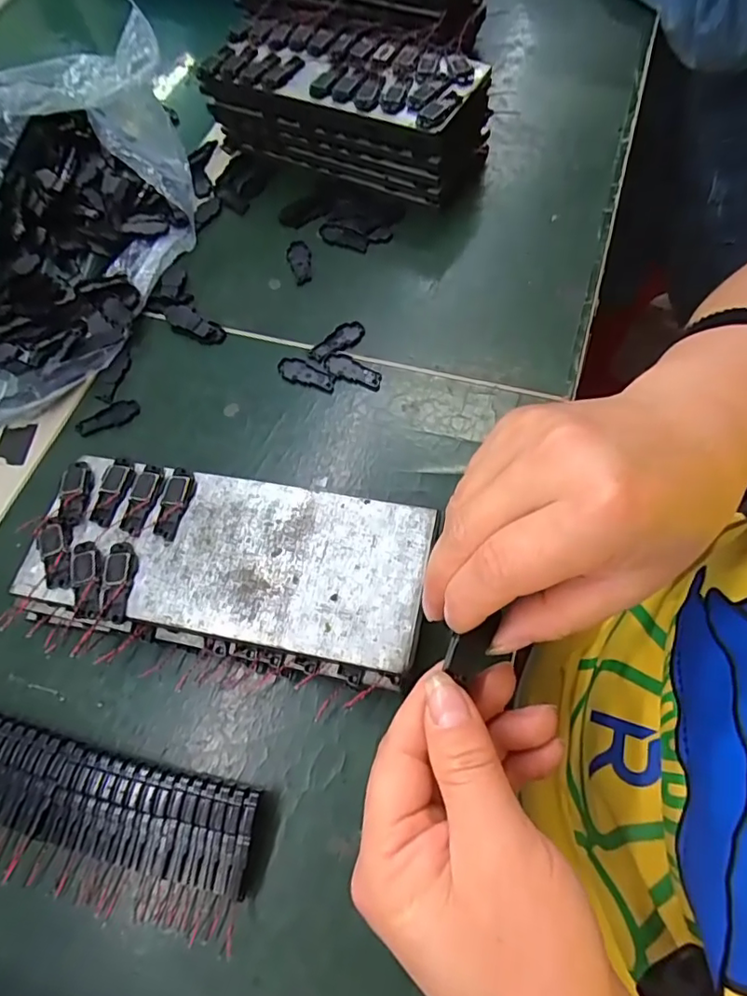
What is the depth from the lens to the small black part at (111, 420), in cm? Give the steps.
Edge pixels: (79, 434), (138, 404)
True size across the view ≈ 4.2 cm
Apparent size = sqrt((138 - 79)^2 + (434 - 404)^2) = 66 px
Focal length ≈ 550 px
Distance = focal length * true size / apparent size = 550 * 4.2 / 66 = 35.0 cm
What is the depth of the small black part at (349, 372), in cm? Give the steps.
Edge pixels: (325, 362), (381, 380)
True size across the view ≈ 3.7 cm
Apparent size = sqrt((381 - 325)^2 + (380 - 362)^2) = 59 px
Distance = focal length * true size / apparent size = 550 * 3.7 / 59 = 34.5 cm
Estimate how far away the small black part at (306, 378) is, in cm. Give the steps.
Edge pixels: (277, 365), (334, 381)
True size across the view ≈ 3.7 cm
Apparent size = sqrt((334 - 277)^2 + (381 - 365)^2) = 59 px
Distance = focal length * true size / apparent size = 550 * 3.7 / 59 = 34.5 cm
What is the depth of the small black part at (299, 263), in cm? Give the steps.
Edge pixels: (292, 241), (309, 282)
True size across the view ≈ 3.1 cm
Apparent size = sqrt((309 - 292)^2 + (282 - 241)^2) = 44 px
Distance = focal length * true size / apparent size = 550 * 3.1 / 44 = 38.8 cm
